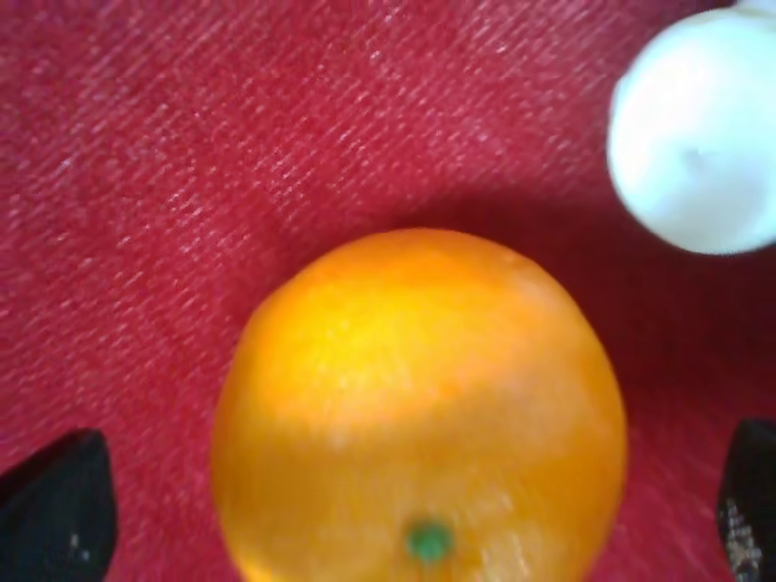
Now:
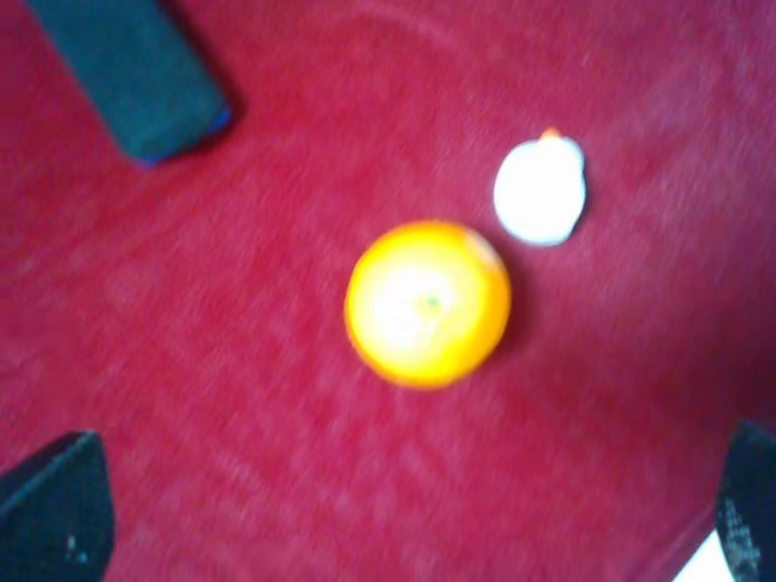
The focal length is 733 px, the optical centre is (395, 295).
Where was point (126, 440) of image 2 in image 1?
out of view
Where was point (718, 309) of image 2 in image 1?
out of view
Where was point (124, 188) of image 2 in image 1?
out of view
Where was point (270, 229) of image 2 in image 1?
[45, 173]
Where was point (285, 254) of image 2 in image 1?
[83, 232]
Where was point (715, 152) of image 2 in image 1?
out of view
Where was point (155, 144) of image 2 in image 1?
out of view
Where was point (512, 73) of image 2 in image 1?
out of view
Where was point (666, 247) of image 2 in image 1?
out of view
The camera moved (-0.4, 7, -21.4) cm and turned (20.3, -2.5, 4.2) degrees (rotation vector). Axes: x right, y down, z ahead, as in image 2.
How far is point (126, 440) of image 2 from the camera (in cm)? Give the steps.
Match in image 1: out of view, so can't triangulate
Depth ≈ 36.2 cm
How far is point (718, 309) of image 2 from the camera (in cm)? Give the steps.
Match in image 1: out of view, so can't triangulate
Depth ≈ 37.3 cm
